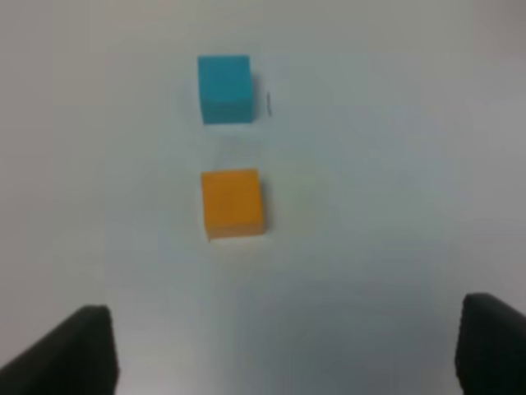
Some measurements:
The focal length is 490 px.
Can the hand, opened 0.79 inches, get around the orange cube at (232, 203)? Answer yes or no.
Answer:
No.
distance camera the blue cube at (223, 87)
No need to be exact.
Answer:
15 inches.
Give me the depth of the orange cube at (232, 203). No need to be exact.
Answer:
13 inches.
Before the grasp: does the blue cube at (223, 87) fit within a 3.8 inches grip aperture? Answer yes or no.
Answer:
Yes.
